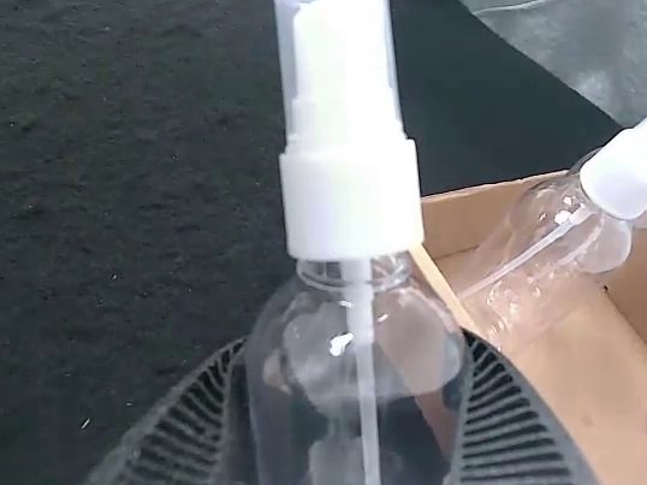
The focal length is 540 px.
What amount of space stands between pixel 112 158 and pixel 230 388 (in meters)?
0.172

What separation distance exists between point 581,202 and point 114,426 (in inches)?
6.67

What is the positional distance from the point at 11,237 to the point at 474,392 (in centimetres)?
18.8

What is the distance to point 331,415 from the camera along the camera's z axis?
0.103 meters

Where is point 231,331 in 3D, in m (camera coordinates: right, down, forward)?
(-0.036, 0.035, 0.217)

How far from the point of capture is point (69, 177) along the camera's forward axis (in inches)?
9.43

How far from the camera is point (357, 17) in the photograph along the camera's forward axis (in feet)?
0.313

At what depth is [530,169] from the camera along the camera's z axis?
33.5cm

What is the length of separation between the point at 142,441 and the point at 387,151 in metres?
0.067

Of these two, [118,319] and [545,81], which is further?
[545,81]

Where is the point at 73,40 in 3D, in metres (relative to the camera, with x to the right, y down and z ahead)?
(-0.130, -0.105, 0.292)

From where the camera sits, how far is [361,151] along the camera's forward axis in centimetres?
9.7

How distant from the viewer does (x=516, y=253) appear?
0.620 feet

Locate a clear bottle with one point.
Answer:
(324, 455)

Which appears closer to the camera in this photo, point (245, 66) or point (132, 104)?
point (132, 104)

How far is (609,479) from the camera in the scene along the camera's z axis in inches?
8.72

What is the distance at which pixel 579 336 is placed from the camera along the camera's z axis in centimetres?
26.2

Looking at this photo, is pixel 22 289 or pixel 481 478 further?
pixel 22 289
